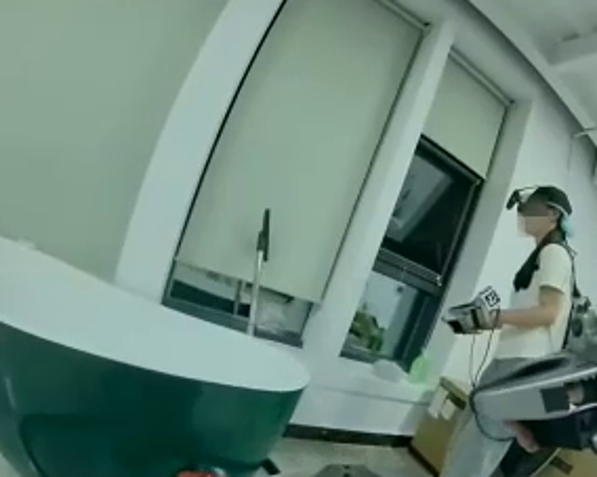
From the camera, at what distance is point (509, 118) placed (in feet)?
6.492

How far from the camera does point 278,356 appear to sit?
3.950 feet

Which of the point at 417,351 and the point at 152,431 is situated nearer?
the point at 152,431

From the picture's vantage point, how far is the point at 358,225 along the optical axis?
1641 millimetres

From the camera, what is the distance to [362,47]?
1.699 m

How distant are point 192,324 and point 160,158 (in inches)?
27.10

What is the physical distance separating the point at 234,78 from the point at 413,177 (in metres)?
1.133

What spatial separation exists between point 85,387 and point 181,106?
1.126m

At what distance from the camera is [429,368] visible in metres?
1.724

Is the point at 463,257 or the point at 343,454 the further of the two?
the point at 463,257

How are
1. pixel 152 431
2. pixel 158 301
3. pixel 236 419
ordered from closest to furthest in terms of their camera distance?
1. pixel 152 431
2. pixel 236 419
3. pixel 158 301

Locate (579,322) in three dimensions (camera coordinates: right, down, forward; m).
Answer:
(0.239, 0.060, 0.204)

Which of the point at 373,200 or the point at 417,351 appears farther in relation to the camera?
the point at 417,351

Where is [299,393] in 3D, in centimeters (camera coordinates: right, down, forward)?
(-0.4, 49.7, 93.5)

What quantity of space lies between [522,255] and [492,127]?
0.917 metres

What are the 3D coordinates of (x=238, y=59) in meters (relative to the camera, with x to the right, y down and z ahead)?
(-0.268, -0.791, 1.373)

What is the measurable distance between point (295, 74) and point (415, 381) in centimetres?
185.7

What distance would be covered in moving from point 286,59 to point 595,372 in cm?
177.0

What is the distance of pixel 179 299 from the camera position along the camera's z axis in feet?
5.270

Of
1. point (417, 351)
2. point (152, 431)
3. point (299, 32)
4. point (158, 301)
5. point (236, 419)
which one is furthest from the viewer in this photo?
point (417, 351)

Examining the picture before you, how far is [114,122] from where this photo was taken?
135.6 centimetres

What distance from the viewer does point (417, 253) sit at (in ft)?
6.340

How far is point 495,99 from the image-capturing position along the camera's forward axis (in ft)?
6.529
